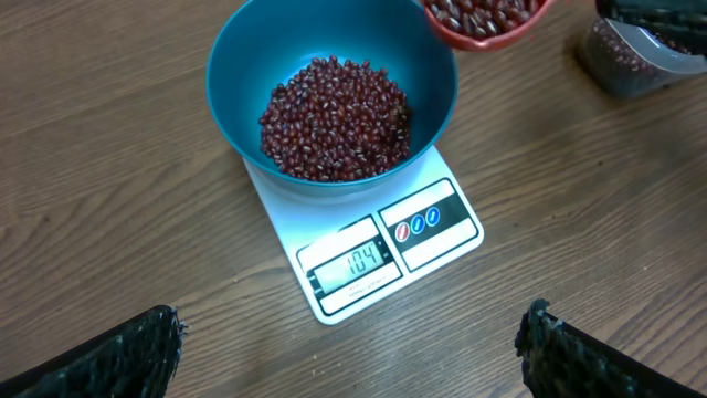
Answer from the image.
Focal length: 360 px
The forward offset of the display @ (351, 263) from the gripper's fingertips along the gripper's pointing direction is 16.3 cm.
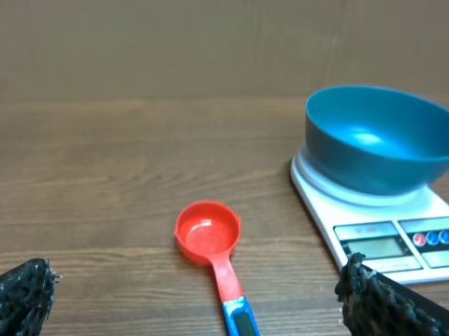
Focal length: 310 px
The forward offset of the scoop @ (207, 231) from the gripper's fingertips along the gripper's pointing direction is 19.3 cm.
